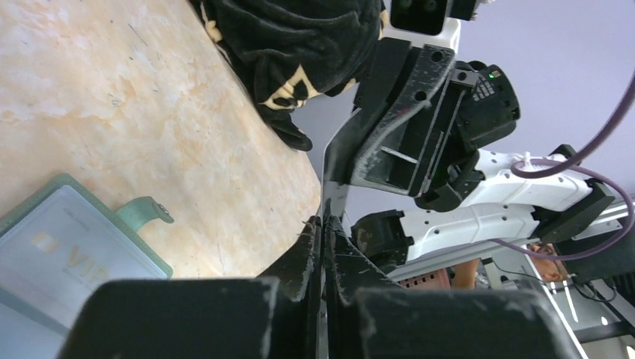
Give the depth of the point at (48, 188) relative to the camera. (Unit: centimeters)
I'd say 19 cm.
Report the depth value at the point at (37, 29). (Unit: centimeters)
About 22 cm.
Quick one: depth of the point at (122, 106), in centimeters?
The camera is 27 cm from the point at (122, 106).
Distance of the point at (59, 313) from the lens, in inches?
Maybe 7 in.
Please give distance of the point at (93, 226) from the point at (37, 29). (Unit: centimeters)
Approximately 15 cm.
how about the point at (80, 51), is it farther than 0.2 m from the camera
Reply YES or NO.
YES.
